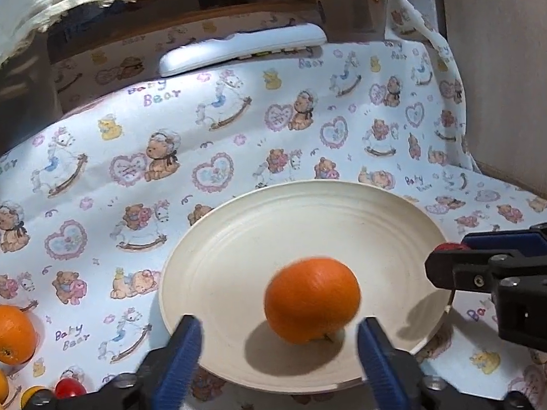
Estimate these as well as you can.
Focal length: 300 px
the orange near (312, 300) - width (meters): 0.049
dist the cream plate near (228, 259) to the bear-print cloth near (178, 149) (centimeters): 9.3
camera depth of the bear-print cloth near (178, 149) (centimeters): 21.7
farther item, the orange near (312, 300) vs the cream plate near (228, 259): cream plate
